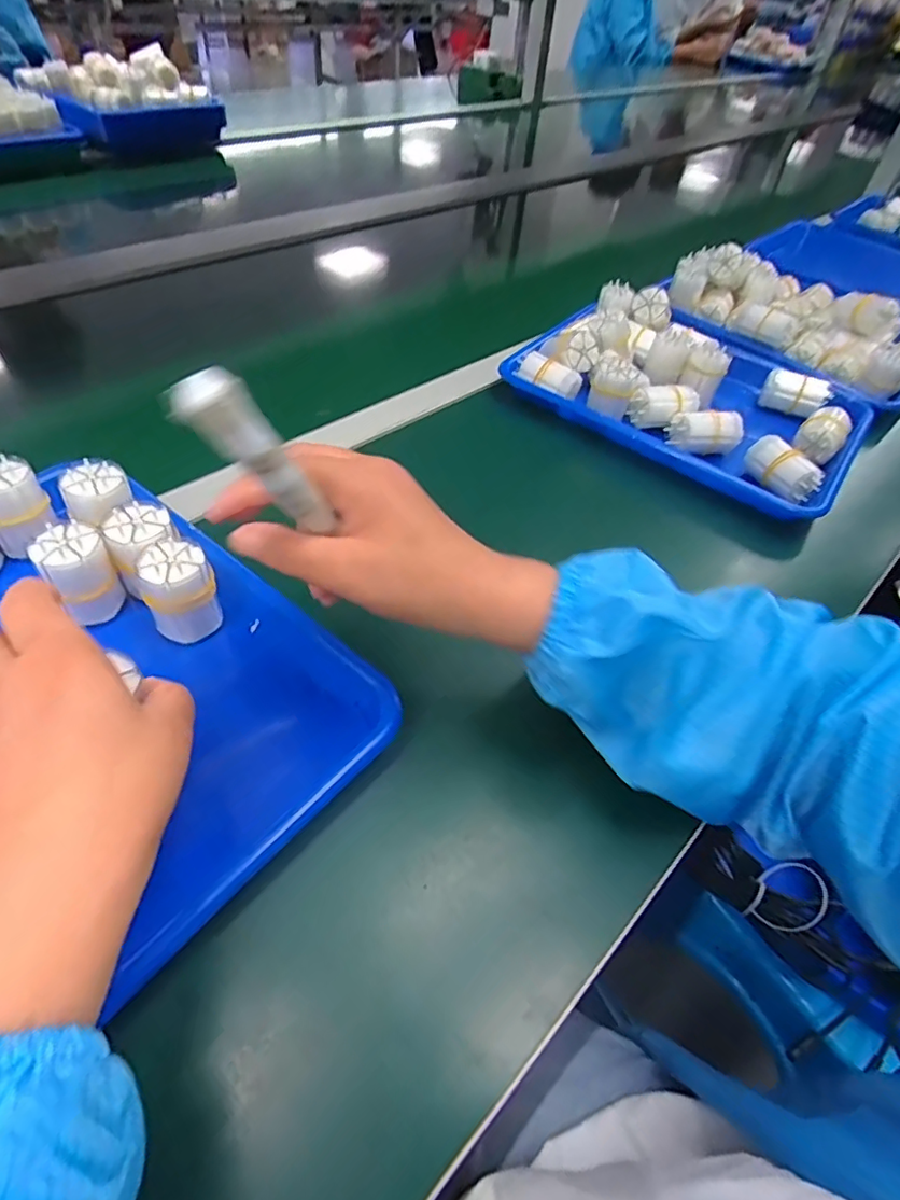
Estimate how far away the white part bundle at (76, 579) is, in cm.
37.3
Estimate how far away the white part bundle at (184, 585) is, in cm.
37.4
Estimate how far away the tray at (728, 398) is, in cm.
62.7
